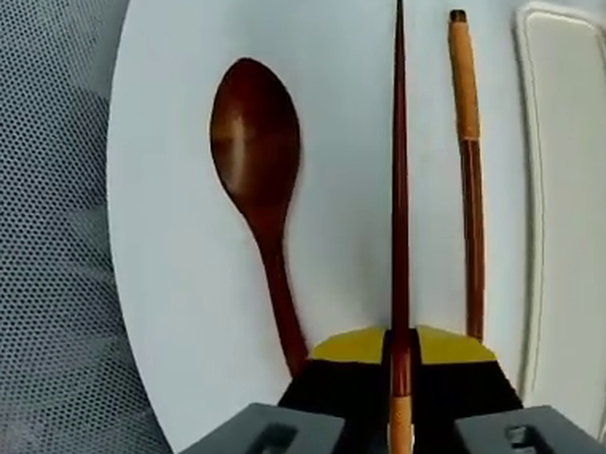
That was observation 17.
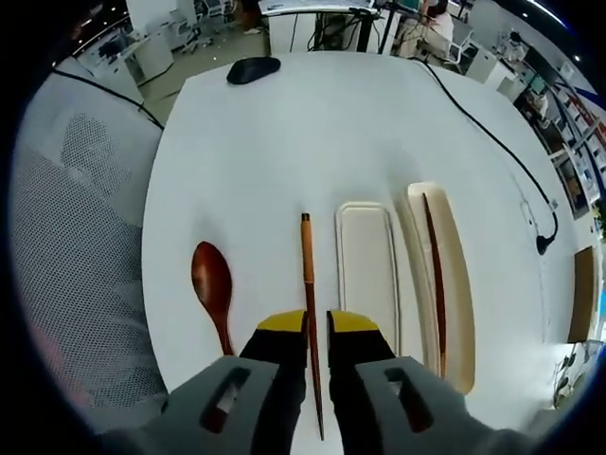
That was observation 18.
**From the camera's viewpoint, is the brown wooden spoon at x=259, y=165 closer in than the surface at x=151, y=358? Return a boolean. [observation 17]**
true

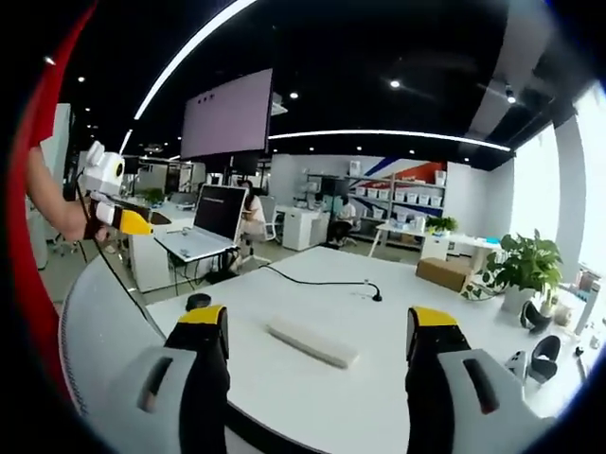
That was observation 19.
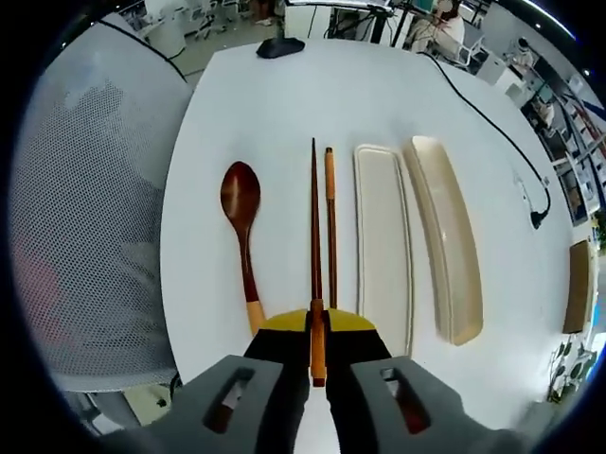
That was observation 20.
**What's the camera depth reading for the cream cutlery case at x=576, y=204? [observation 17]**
The estimated depth of the cream cutlery case at x=576, y=204 from the camera is 0.105 m.

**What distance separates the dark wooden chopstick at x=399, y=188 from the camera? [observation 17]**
From the look of it, the dark wooden chopstick at x=399, y=188 is 0.125 m from the camera.

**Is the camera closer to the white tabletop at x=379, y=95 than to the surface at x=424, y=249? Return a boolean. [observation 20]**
false

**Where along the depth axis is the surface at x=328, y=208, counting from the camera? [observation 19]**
Seen from the camera, the surface at x=328, y=208 lies at a depth of 4.818 m.

